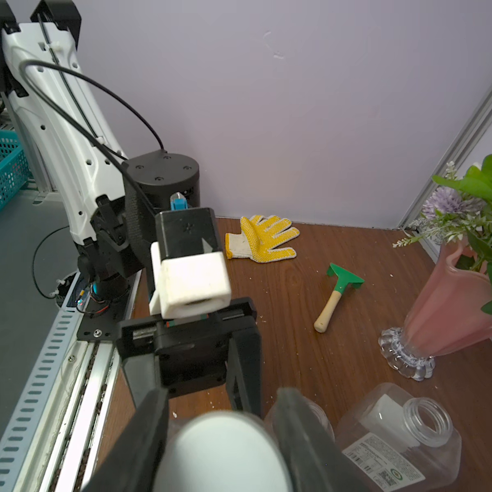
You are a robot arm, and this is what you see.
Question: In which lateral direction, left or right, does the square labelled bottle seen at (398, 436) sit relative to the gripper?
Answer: The square labelled bottle seen at (398, 436)? right.

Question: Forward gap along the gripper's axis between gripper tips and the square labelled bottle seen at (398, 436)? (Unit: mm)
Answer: 117 mm or so.

